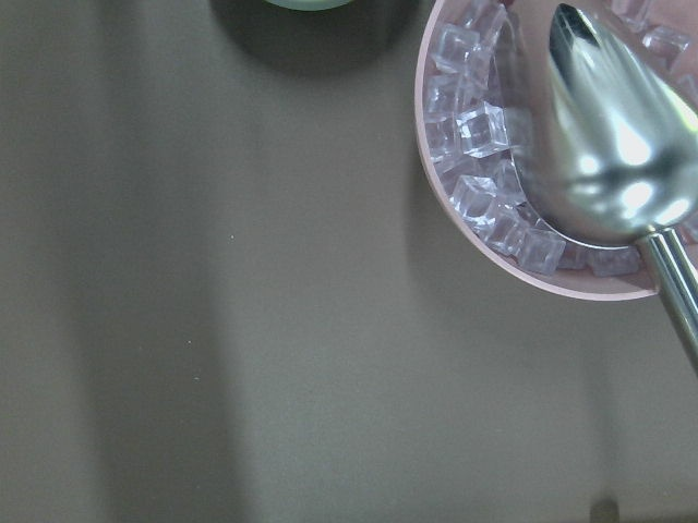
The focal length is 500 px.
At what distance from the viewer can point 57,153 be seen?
1.041 ft

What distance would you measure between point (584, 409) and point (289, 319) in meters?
0.213

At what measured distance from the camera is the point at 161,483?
1.096 ft

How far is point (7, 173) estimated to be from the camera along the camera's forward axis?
316mm

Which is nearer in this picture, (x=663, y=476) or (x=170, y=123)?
(x=170, y=123)

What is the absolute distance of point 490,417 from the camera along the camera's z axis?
1.135 feet

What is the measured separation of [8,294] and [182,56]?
0.188 metres

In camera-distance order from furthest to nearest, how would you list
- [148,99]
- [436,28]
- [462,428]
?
[462,428], [148,99], [436,28]

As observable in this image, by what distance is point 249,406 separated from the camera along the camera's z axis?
0.335 meters

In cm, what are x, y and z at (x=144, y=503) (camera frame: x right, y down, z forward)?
(-13.7, 16.2, 33.4)

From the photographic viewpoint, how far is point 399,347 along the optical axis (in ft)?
1.112

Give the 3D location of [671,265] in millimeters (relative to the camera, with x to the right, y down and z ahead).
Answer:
(151, 3, 237)

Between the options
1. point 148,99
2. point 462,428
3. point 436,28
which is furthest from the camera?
point 462,428

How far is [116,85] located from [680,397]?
1.424 feet

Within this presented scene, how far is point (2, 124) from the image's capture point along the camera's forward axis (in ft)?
1.031

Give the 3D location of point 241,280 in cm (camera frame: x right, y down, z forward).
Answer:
(-7.1, 1.4, 33.0)

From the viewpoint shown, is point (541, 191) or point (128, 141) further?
point (128, 141)

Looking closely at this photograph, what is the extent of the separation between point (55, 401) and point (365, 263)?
221 millimetres

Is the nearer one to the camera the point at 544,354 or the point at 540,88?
the point at 540,88

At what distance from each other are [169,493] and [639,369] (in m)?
0.332

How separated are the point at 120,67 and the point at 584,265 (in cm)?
30.4

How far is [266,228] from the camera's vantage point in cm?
32.9

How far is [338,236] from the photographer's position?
332mm
